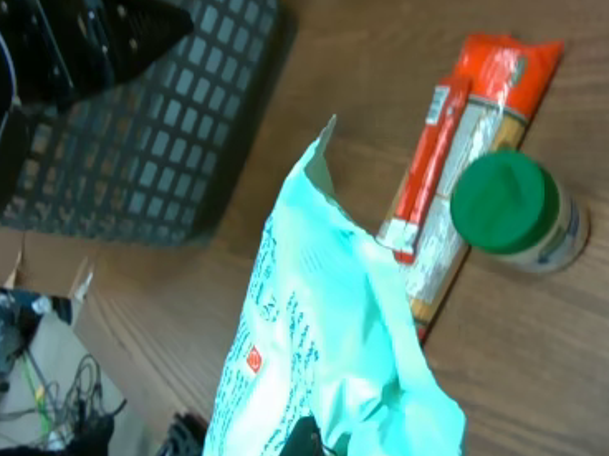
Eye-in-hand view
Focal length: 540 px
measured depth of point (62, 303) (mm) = 3396
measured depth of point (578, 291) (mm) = 360
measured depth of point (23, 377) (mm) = 3468
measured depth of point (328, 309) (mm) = 96
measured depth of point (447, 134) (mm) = 427
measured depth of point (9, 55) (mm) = 350
